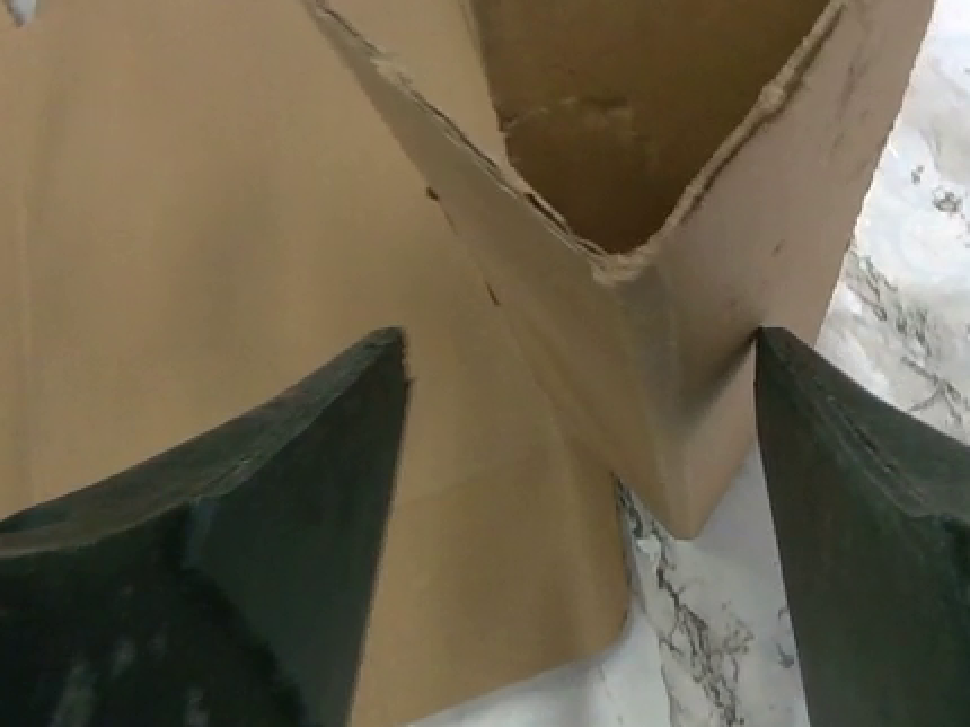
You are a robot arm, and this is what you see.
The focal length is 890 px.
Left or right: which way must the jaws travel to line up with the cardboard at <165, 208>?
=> The answer is left.
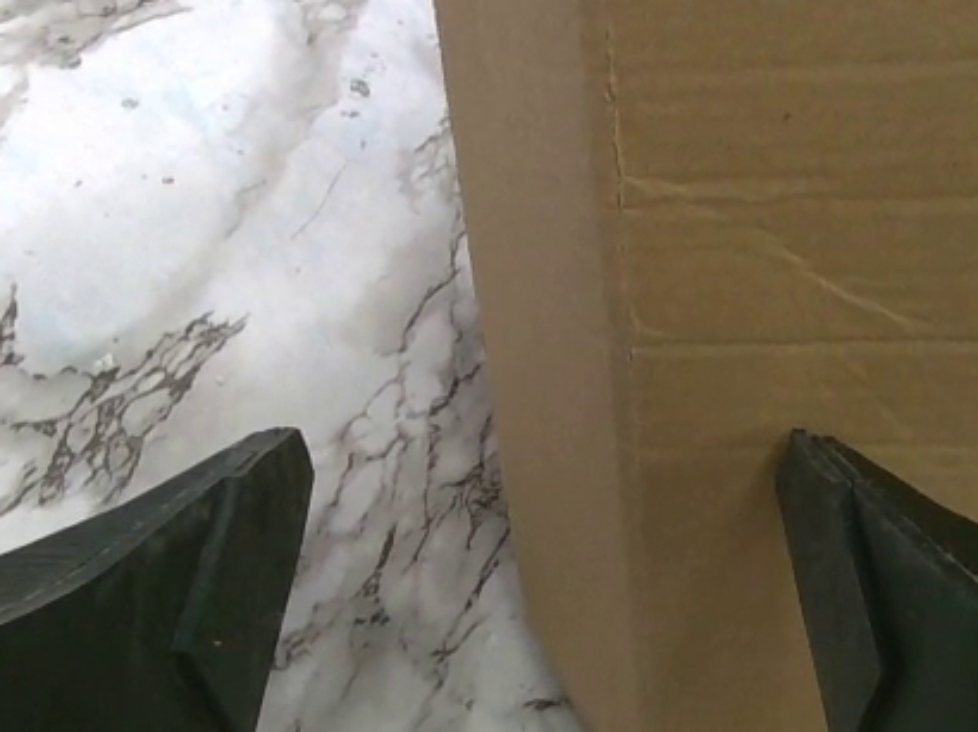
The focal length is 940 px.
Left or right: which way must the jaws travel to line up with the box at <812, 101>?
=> The answer is right.
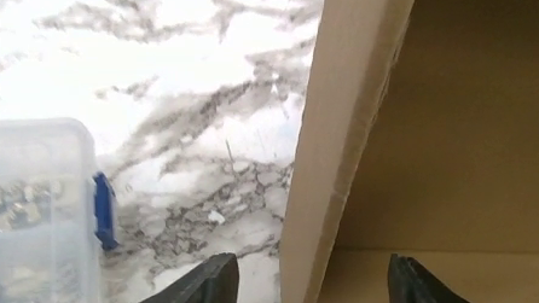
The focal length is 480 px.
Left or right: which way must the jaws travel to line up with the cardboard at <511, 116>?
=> The answer is right.
